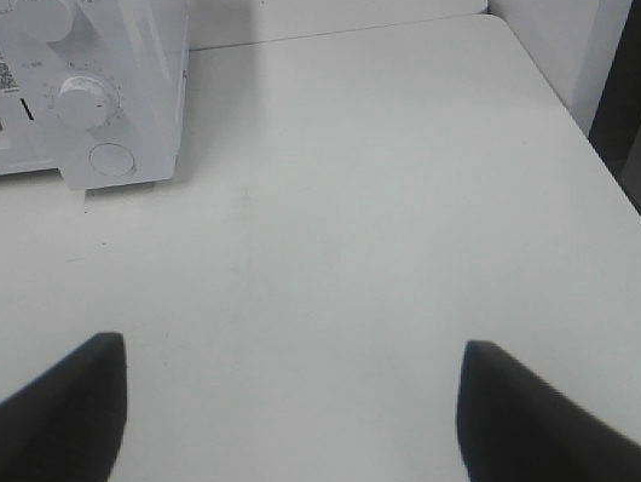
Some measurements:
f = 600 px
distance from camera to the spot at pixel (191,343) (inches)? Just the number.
16.8
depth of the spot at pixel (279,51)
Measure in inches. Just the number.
26.3
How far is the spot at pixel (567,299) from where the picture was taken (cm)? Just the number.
43.2
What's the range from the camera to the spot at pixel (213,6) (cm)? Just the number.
74.3
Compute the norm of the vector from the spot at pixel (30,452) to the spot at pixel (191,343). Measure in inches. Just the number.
14.2
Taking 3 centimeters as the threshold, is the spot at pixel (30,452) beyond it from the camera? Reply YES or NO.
YES
